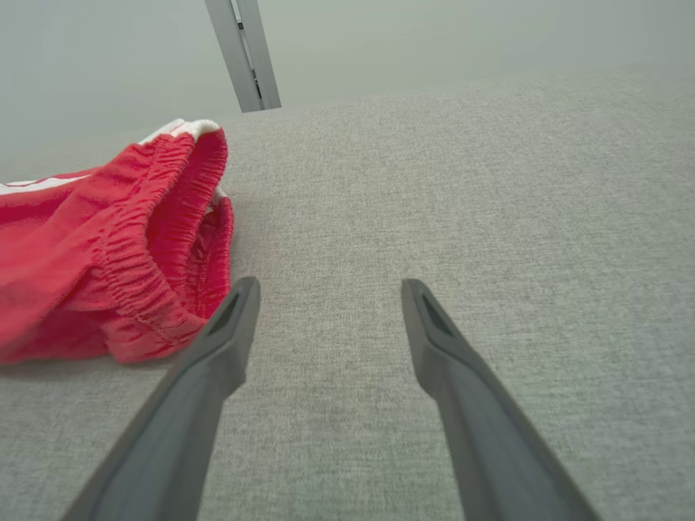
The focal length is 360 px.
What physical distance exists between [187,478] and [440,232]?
154 millimetres

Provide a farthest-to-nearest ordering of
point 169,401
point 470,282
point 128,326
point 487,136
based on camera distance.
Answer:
point 487,136
point 470,282
point 128,326
point 169,401

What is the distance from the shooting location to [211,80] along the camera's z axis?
596 millimetres

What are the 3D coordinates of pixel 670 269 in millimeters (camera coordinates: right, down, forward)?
(134, 4, 157)

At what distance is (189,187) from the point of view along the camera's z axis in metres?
0.159

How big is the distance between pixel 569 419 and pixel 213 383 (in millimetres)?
115

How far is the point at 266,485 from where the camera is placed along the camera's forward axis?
11.6 cm

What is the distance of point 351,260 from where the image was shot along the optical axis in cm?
17.7

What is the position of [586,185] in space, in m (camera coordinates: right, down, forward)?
(0.127, -0.040, 0.199)

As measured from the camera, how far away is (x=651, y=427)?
11.8cm

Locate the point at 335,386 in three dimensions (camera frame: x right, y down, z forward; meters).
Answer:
(-0.004, 0.048, 0.135)

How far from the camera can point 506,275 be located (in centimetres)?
16.3

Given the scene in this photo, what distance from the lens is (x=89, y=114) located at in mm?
622

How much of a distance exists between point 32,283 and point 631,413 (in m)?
0.214

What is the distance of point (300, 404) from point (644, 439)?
0.364 ft

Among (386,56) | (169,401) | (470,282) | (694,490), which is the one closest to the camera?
(169,401)

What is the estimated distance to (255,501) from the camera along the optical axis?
11.4cm

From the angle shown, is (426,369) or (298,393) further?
(298,393)

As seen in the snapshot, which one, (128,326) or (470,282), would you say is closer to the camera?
(128,326)

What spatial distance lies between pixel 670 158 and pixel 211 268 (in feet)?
0.844

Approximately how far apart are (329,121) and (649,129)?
0.215 metres

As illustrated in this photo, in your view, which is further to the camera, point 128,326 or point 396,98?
point 396,98

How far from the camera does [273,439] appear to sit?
0.125m
